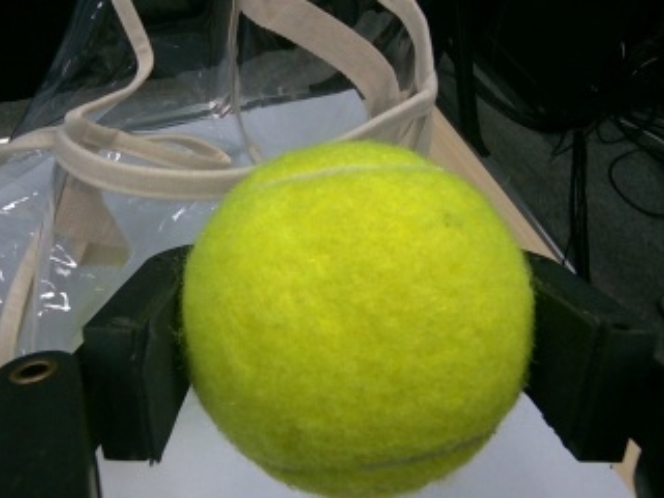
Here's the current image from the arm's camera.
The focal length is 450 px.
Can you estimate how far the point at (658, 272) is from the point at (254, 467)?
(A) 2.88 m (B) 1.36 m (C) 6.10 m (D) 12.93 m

B

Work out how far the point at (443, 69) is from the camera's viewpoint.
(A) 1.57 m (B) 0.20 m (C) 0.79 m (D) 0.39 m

A

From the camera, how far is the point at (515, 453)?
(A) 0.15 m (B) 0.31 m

B

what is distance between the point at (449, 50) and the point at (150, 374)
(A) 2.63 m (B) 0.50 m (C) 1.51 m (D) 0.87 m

C

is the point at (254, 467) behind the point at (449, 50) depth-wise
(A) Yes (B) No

B

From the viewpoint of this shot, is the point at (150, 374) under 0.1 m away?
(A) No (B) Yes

B

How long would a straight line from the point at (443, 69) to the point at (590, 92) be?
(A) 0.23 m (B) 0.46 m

B

